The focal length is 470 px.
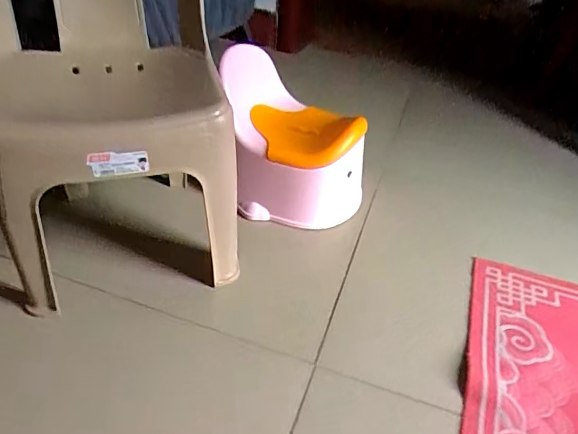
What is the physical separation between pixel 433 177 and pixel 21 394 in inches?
37.41

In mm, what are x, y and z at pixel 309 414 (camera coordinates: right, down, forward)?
(29, 277, 662)

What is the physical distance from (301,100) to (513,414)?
782mm

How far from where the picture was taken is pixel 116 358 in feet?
2.56

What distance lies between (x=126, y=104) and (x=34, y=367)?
48.6 centimetres

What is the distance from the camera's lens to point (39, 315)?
2.486 ft

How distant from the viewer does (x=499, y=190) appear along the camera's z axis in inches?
44.08

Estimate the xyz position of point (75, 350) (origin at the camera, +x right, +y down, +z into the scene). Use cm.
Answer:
(-35.6, 22.2, 78.9)

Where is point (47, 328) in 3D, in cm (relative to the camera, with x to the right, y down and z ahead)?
(-39.1, 17.9, 76.5)

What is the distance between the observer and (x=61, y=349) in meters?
0.78

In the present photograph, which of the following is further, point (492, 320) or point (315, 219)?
point (315, 219)

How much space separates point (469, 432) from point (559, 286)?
403 mm

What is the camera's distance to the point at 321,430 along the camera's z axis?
25.42 inches

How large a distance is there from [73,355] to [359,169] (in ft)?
2.07

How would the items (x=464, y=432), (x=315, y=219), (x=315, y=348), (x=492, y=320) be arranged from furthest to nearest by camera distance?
(x=315, y=219) > (x=492, y=320) > (x=315, y=348) > (x=464, y=432)

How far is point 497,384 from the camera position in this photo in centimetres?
72.4

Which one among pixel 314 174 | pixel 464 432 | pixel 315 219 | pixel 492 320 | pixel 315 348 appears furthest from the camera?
pixel 315 219

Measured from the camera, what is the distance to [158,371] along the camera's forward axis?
776 mm

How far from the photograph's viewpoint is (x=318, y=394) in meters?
0.69

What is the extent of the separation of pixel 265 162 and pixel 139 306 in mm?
338

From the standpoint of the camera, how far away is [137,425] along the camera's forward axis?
763 mm
